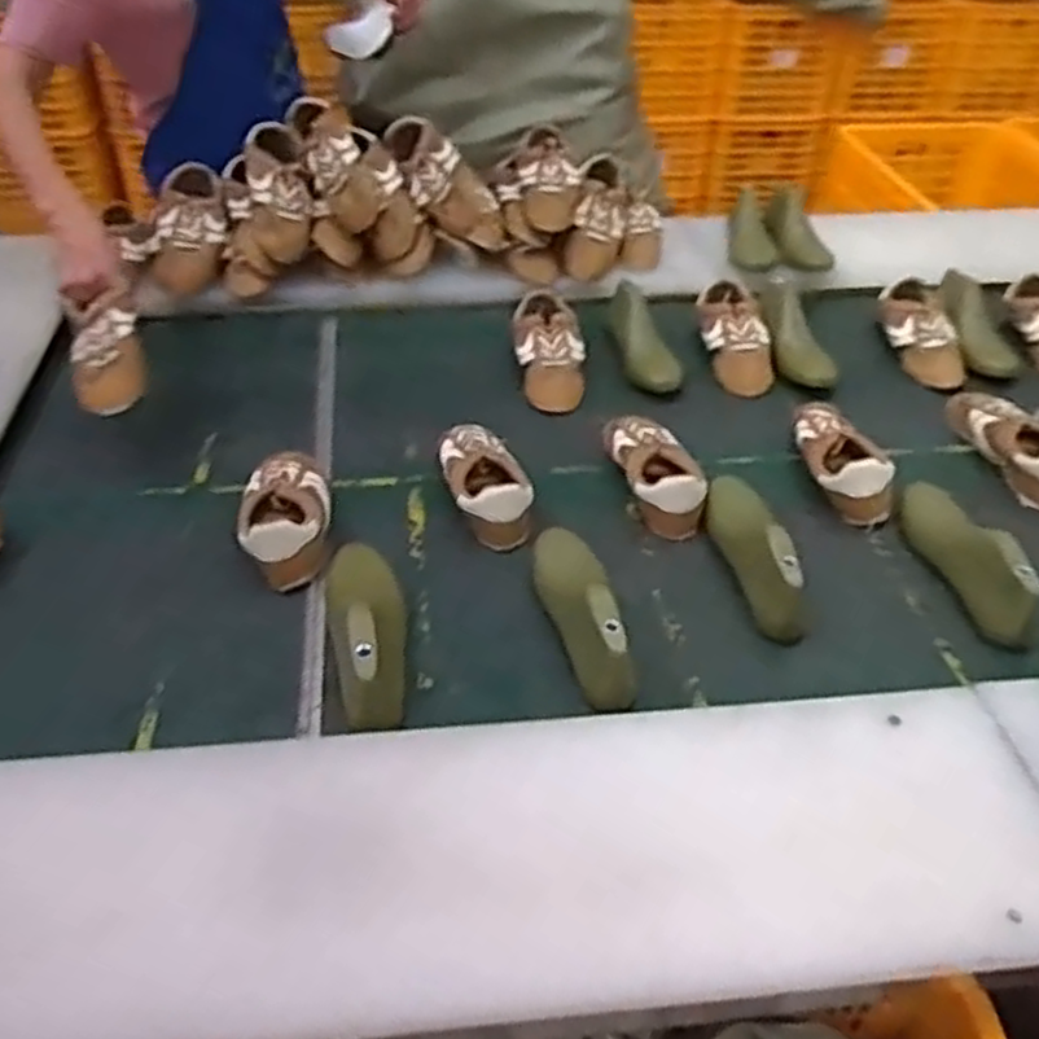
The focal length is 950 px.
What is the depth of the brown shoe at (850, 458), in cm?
117.3
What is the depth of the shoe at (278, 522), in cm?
106.1
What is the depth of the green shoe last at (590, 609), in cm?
95.3
